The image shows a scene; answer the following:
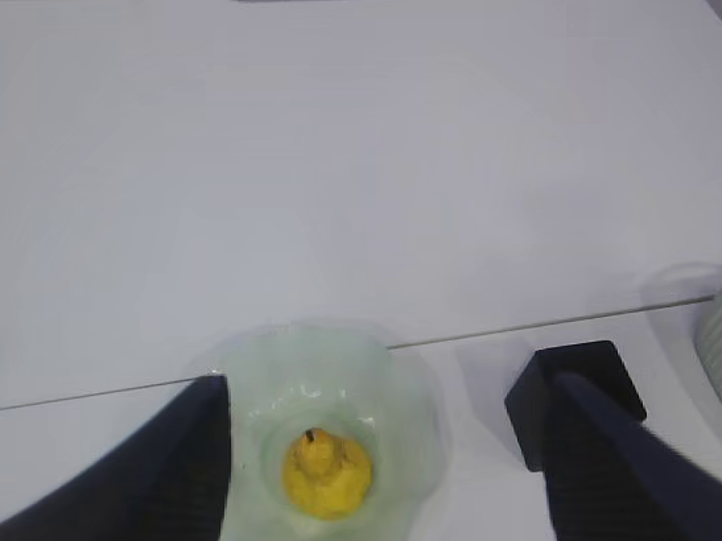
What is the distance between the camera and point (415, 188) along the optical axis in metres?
0.783

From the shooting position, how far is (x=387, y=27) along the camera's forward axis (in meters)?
0.949

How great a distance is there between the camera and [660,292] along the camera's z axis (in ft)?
2.388

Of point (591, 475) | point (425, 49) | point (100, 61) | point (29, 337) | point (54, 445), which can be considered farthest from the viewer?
point (425, 49)

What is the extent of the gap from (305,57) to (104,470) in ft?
2.858

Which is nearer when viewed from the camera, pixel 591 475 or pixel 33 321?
pixel 591 475

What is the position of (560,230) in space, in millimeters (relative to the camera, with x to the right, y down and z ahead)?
(237, -48, 766)

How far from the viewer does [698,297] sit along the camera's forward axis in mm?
729

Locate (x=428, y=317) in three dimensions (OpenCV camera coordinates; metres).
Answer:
(0.071, 0.049, 0.685)

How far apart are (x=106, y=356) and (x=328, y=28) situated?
0.563 m

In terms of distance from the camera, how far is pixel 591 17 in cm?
100.7

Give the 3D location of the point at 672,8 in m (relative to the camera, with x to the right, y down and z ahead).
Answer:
(0.507, -0.427, 1.041)

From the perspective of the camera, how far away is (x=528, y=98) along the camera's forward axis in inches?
35.09

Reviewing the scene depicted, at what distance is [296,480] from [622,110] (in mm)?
678

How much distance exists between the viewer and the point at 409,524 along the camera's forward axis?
1.773 feet

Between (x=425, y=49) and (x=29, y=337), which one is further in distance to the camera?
(x=425, y=49)

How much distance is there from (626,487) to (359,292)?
61.1cm

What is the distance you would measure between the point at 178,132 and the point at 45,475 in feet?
1.367

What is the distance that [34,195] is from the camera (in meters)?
0.729

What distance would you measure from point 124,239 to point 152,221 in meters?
0.036

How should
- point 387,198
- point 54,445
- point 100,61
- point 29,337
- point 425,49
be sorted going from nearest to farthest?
point 54,445
point 29,337
point 387,198
point 100,61
point 425,49

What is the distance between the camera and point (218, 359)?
0.641 m

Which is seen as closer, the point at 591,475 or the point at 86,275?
the point at 591,475
